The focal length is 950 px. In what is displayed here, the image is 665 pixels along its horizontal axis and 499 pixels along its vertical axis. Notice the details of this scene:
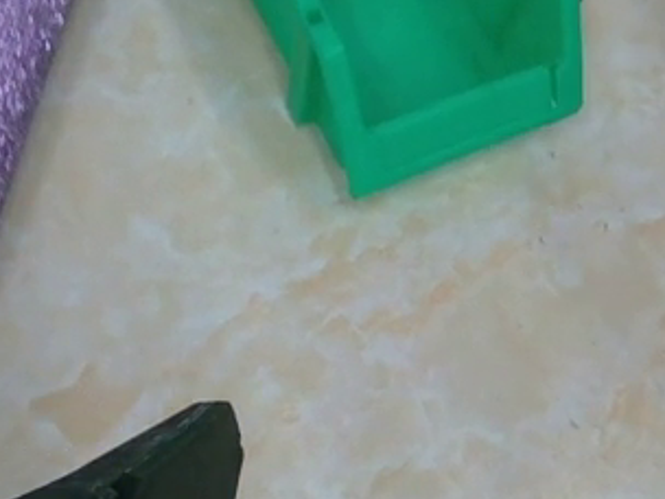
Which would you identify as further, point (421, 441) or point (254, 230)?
point (254, 230)

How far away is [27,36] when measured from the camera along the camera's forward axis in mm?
412

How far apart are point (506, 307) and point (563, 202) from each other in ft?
0.207

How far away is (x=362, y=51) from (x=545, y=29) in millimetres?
91

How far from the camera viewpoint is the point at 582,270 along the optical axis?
434mm

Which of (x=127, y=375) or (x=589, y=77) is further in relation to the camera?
(x=589, y=77)

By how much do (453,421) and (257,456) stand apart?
3.29 inches

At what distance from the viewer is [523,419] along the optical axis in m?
0.405

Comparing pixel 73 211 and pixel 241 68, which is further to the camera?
pixel 241 68

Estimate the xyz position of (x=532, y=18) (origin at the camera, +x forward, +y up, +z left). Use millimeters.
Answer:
(428, 105, -92)

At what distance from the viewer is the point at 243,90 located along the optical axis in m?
0.452

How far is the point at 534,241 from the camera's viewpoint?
0.438 meters

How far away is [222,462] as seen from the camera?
14.5 centimetres

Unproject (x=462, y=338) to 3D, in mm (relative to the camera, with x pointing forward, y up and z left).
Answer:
(416, -39, -59)

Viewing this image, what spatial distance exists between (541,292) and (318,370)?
0.109 metres

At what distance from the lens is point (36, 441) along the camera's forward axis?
384 millimetres

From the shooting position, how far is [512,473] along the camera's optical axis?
0.395m

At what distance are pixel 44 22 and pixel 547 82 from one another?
0.701ft

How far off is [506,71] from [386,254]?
11.4 centimetres

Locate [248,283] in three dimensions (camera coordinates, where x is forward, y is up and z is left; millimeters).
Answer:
(417, -15, 34)

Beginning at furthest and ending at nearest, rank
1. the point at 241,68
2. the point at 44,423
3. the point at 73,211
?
the point at 241,68 > the point at 73,211 > the point at 44,423

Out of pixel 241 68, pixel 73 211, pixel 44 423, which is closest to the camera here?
pixel 44 423

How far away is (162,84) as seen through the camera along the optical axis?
449mm
